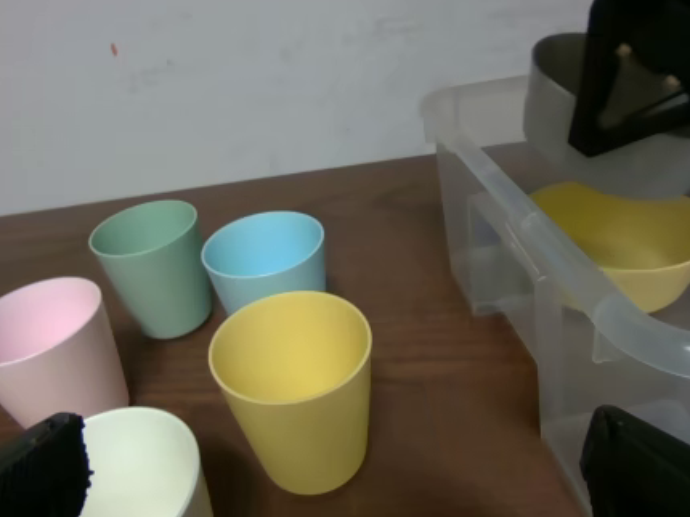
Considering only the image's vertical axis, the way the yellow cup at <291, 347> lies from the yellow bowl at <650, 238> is down.
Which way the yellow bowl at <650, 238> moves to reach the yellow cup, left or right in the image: left.
